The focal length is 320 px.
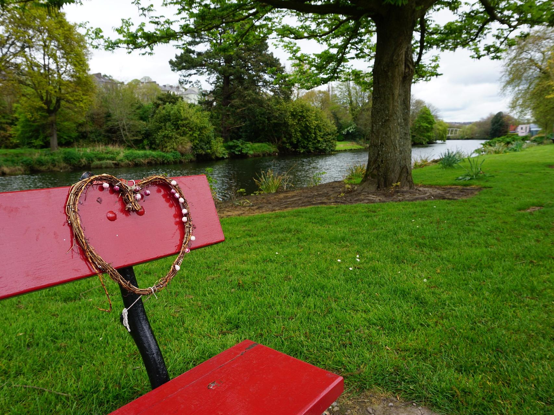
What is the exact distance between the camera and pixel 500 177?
966 cm

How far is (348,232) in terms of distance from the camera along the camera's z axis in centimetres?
498

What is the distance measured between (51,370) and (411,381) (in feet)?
7.93

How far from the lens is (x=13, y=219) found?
1.09 metres

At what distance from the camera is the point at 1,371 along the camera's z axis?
225 centimetres

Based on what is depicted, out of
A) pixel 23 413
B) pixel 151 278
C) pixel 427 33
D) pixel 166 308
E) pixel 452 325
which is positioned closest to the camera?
pixel 23 413

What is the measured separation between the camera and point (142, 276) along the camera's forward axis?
3.83 m

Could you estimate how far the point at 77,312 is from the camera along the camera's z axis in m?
3.02

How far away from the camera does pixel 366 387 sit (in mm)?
1998

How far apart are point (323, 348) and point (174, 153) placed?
27095 mm

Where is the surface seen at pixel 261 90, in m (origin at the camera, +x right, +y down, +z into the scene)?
(-1.63, -12.50, 34.41)

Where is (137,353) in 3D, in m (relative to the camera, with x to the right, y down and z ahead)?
(-1.05, 1.10, 2.41)

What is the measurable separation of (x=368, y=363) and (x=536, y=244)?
3367 millimetres

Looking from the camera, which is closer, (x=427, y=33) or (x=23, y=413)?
(x=23, y=413)

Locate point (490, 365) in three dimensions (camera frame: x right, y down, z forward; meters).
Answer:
(1.39, 1.02, 2.08)

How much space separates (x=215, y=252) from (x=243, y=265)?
0.83m

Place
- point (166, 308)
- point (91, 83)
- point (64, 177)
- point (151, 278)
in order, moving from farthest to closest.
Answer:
1. point (91, 83)
2. point (64, 177)
3. point (151, 278)
4. point (166, 308)

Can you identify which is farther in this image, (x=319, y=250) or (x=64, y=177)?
(x=64, y=177)

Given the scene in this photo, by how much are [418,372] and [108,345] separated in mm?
2269

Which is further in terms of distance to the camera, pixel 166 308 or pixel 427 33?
pixel 427 33

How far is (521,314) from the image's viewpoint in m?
2.59

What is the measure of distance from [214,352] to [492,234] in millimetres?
4253

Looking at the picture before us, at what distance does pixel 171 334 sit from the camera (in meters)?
2.62
